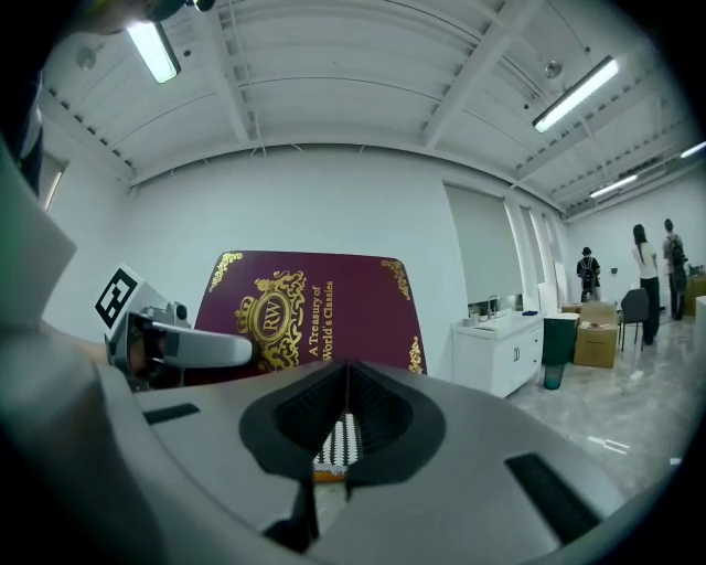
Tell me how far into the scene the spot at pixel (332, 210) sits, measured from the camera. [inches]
Close to 56.6 in.
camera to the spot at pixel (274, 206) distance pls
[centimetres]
It's about 137.7 cm away.
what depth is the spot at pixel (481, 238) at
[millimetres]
Around 1815 mm.
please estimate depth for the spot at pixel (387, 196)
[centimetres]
It's about 153.2 cm away.
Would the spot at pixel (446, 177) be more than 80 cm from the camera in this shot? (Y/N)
Y
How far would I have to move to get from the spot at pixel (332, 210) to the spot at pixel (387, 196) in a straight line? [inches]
roughly 22.8 in
